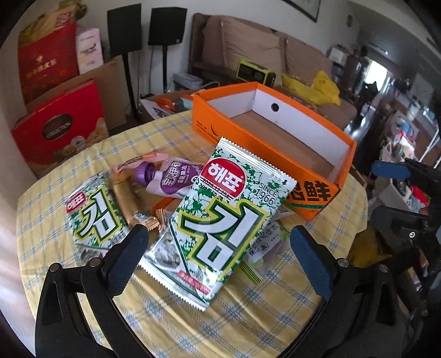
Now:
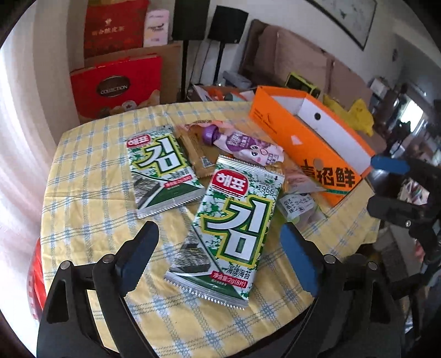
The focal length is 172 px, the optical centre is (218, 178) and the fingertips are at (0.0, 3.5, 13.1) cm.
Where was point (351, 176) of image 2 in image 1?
[325, 189]
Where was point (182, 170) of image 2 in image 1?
[118, 233]
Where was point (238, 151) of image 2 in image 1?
[175, 192]
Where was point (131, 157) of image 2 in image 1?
[72, 225]
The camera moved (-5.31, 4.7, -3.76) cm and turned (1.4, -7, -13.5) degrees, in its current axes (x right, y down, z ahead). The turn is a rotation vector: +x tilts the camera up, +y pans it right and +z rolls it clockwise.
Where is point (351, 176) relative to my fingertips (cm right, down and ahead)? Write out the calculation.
Same point in image 1: (325, 189)
Lens distortion: too large to triangulate
Depth ≈ 18.1 cm
Right of the camera ≈ 18.0 cm
Down from the camera ≈ -0.2 cm
Offset = (right, down, depth) − fingertips = (18.0, -0.2, 18.1) − (0.0, 3.5, 13.1) = (18.0, -3.7, 5.0) cm
If I closed now, would that point be between the fingertips? no
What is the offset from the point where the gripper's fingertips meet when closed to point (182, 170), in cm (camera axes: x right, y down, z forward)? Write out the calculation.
Same point in image 1: (118, 233)
Lens distortion: too large to triangulate
Depth ≈ 19.8 cm
Right of the camera ≈ -4.3 cm
Down from the camera ≈ -0.9 cm
Offset = (right, down, depth) − fingertips = (-4.3, -0.9, 19.8) − (0.0, 3.5, 13.1) = (-4.3, -4.4, 6.7) cm
If I closed now, would that point be between the fingertips? no
